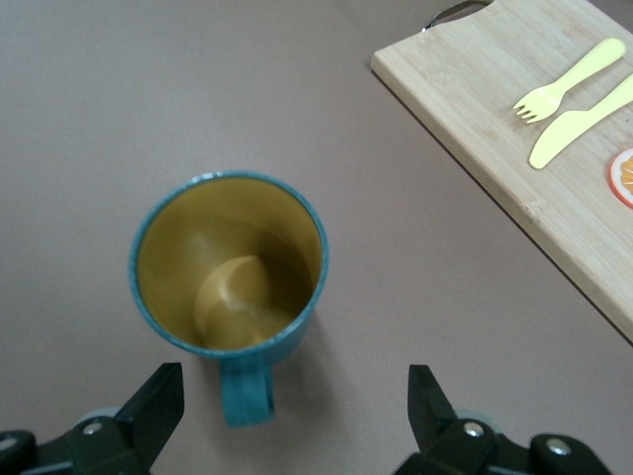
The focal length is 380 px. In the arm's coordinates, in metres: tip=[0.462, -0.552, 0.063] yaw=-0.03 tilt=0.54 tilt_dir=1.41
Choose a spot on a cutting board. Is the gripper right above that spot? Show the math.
Cutting board: pixel (460, 73)
Where the gripper would land: (294, 397)
Offset right in the image ~ 0.141 m
Offset up in the image ~ 0.258 m
Image right, in the arm's axes = (cos(yaw), sin(yaw)) = (cos(-0.03), sin(-0.03)) = (1.000, -0.030)
Image up, in the arm's axes = (-sin(yaw), cos(yaw)) = (0.030, 1.000)
Move = offset right * image right + offset up * image up = 0.141 * (1.000, -0.030) + 0.258 * (0.030, 1.000) = (0.149, 0.254) m
New position = tip + move = (0.462, -0.552) + (0.149, 0.254) = (0.611, -0.298) m
Length of the move = sqrt(0.149**2 + 0.254**2) = 0.294 m
Lined up (within 0.02 m)? 0.294 >= 0.02, so no
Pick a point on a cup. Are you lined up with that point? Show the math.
Cup: pixel (229, 256)
Where the gripper would land: (294, 397)
Offset right in the image ~ -0.041 m
Offset up in the image ~ 0.081 m
Image right, in the arm's axes = (cos(yaw), sin(yaw)) = (cos(-0.03), sin(-0.03)) = (1.000, -0.030)
Image up, in the arm's axes = (-sin(yaw), cos(yaw)) = (0.030, 1.000)
Move = offset right * image right + offset up * image up = -0.041 * (1.000, -0.030) + 0.081 * (0.030, 1.000) = (-0.039, 0.082) m
New position = tip + move = (0.462, -0.552) + (-0.039, 0.082) = (0.423, -0.470) m
Length of the move = sqrt((-0.039)**2 + 0.082**2) = 0.091 m
Lined up (within 0.02 m)? 0.091 >= 0.02, so no
